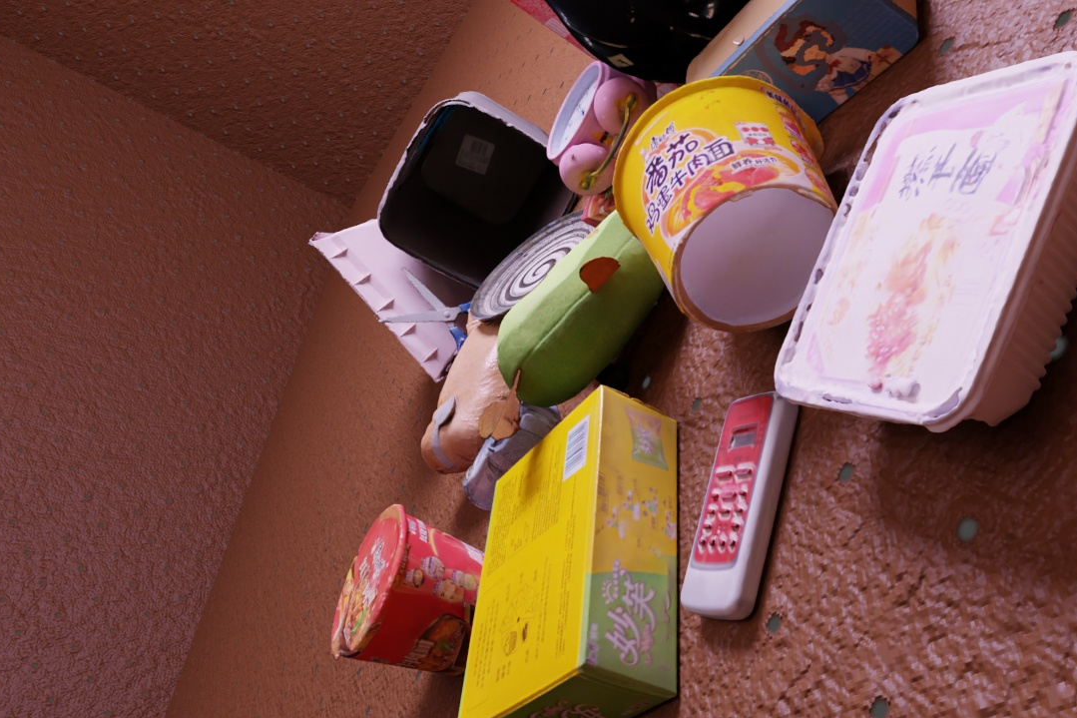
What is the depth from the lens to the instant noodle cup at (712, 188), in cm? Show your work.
Edge pixels: (725, 76), (725, 330)
Actual size parallel to the image plane ≈ 16.1 cm
Apparent size = 330 − 76 = 254 px
Focal length ≈ 920 px
Depth = focal length × actual size ÷ apparent size = 920 × 16.1 ÷ 254 = 58.3 cm
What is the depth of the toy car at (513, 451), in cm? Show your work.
Edge pixels: (554, 406), (475, 506)
Actual size parallel to the image plane ≈ 11.7 cm
Apparent size = √((554 − 475)² + (506 − 406)²) = 127 px
Depth = focal length × actual size ÷ apparent size = 920 × 11.7 ÷ 127 = 84.8 cm
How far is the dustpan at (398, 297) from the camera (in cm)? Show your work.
Edge pixels: (314, 234), (444, 377)
Actual size parallel to the image plane ≈ 24.9 cm
Apparent size = √((444 − 314)² + (377 − 234)²) = 193 px
Depth = focal length × actual size ÷ apparent size = 920 × 24.9 ÷ 193 = 118.7 cm
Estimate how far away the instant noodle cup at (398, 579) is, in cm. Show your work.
Edge pixels: (399, 504), (371, 661)
Actual size parallel to the image plane ≈ 14.1 cm
Apparent size = √((399 − 371)² + (661 − 504)²) = 159 px
Depth = focal length × actual size ÷ apparent size = 920 × 14.1 ÷ 159 = 81.6 cm
